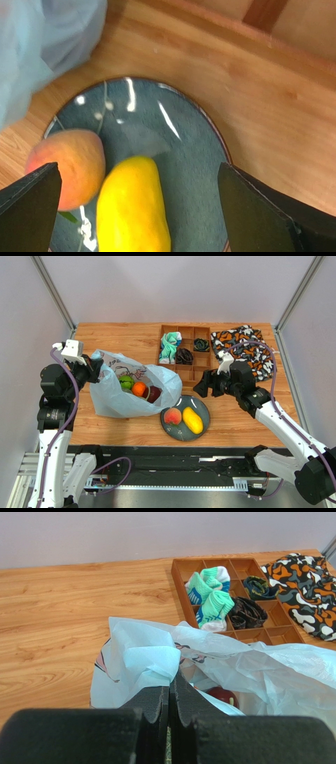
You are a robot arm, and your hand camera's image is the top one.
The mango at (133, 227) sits 11.9 centimetres from the gripper's fingertips.
